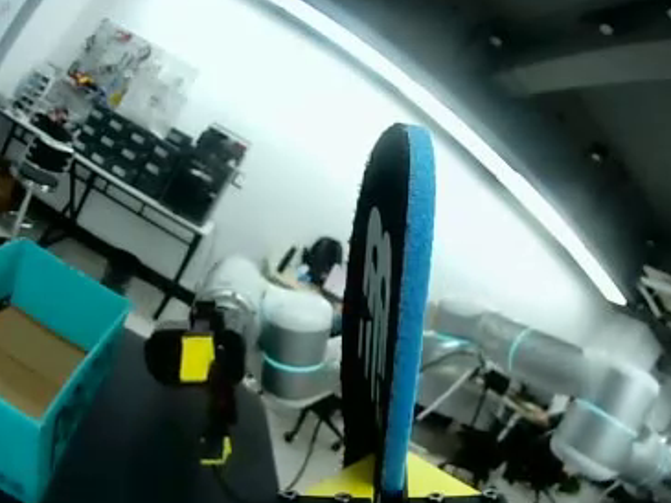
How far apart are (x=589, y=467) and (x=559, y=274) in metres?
4.129

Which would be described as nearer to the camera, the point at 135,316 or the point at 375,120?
the point at 135,316

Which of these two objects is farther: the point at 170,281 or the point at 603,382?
the point at 170,281

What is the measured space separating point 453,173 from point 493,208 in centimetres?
56.4

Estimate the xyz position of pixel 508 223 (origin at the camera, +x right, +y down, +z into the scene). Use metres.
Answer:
(1.722, -0.326, 3.643)

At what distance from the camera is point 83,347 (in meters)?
0.659

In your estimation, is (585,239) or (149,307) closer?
(149,307)

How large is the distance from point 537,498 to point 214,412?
4333 millimetres

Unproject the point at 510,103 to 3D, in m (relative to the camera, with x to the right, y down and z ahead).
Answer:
(1.468, -1.361, 3.009)

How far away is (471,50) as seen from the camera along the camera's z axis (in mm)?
2855

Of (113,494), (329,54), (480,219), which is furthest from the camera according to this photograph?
(480,219)

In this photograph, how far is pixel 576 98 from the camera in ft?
8.865

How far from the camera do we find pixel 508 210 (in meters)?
3.617

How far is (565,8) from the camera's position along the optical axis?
1.893 meters

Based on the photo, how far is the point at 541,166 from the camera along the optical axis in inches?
125.68

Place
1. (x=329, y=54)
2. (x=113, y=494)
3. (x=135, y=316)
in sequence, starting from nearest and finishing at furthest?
(x=113, y=494)
(x=135, y=316)
(x=329, y=54)

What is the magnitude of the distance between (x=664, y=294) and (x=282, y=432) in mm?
3695

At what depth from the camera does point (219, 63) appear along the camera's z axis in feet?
9.369

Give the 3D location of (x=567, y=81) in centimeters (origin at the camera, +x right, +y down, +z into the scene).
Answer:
(148.8, -122.6, 211.4)

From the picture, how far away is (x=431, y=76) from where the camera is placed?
290.9 centimetres

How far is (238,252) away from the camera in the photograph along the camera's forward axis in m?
3.152

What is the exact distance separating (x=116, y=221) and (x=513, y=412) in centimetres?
417.0

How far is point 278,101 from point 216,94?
521 mm
